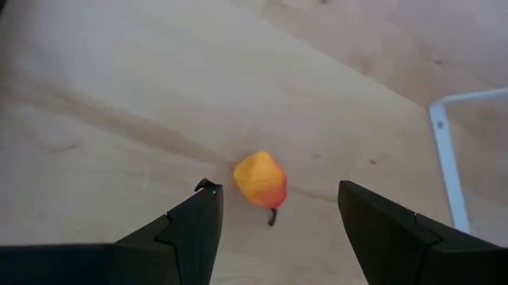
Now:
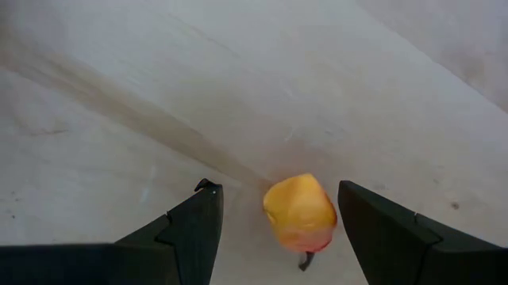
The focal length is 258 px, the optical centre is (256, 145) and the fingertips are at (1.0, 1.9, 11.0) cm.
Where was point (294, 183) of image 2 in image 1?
[254, 160]
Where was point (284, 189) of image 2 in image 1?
[247, 165]
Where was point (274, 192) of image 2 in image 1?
[240, 168]
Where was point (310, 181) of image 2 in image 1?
[266, 157]
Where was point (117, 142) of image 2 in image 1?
[118, 149]
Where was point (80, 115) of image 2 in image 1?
[88, 132]
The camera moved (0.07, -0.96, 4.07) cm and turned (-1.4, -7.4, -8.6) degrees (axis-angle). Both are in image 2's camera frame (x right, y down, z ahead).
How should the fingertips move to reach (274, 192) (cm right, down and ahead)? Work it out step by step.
Match in image 1: (240, 168)
Lens distortion: small
Corrected for the turn = (240, 168) rotated by (1.4, 7.4, 8.6) degrees = (270, 162)
Shift in y = 162 - 192 = -30 px
Pixels from centre = 162 - 145 = 17 px
Depth = (focal length × move down - pixels from centre × move ahead) / shift = (258 × (-0.96) - 17 × 4.07) / (-30) = (-247.68 - 69.19) / (-30) = -316.87 / (-30) = 10.6 cm
Right of the camera = (x - centre x) × depth / focal length = (274 - 256) × 10.6 / 258 = 0.7 cm
Down from the camera = (y - centre y) × depth / focal length = (192 - 145) × 10.6 / 258 = 1.9 cm
From the fingertips = (right, down, depth) - fingertips = (0.7, 1.9, 10.6) - (1.0, 1.9, 11.0) = (-0.3, 0.0, -0.4) cm
Is that point where the fingertips would close? yes
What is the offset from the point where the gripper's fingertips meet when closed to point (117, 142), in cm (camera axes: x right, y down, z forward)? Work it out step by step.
Match in image 1: (118, 149)
Lens distortion: small
Corrected for the turn = (118, 149) rotated by (1.4, 7.4, 8.6) degrees = (159, 126)
Shift in x = 159 - 117 = 42 px
Pixels from centre = 159 - 256 = -97 px
Depth = (focal length × move right - pixels from centre × move ahead) / shift = (258 × 0.07 - (-97) × 4.07) / 42 = (18.06 - (-394.79)) / 42 = 412.85 / 42 = 9.8 cm
Right of the camera = (x - centre x) × depth / focal length = (117 - 256) × 9.8 / 258 = -5.3 cm
Down from the camera = (y - centre y) × depth / focal length = (142 - 145) × 9.8 / 258 = -0.1 cm
From the fingertips = (right, down, depth) - fingertips = (-5.3, -0.1, 9.8) - (1.0, 1.9, 11.0) = (-6.3, -2.0, -1.2) cm
Is that point where the fingertips would close? no
